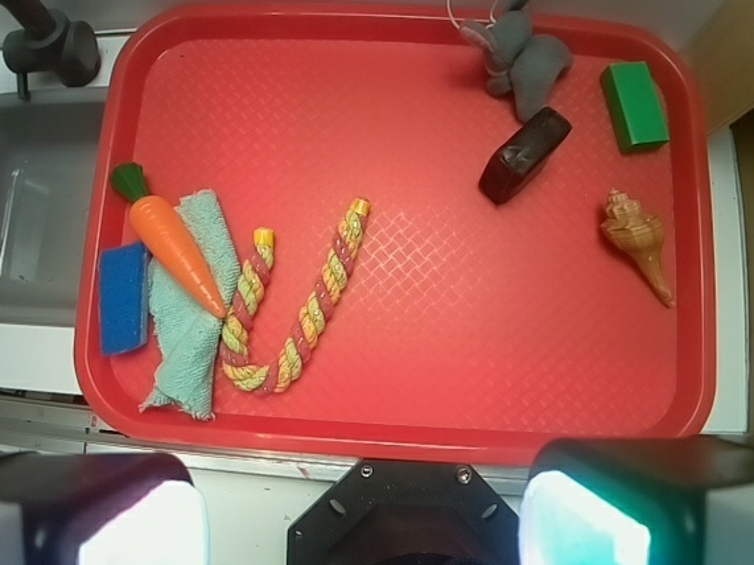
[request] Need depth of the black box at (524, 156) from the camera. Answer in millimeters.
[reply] 243 mm
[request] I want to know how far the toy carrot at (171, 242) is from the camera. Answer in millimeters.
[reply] 266 mm
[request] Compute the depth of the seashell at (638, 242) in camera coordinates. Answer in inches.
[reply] 10.0 in
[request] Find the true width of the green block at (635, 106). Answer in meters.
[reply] 0.035 m
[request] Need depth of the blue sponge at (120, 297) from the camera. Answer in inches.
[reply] 10.7 in
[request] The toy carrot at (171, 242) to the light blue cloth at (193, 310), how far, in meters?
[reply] 0.044 m
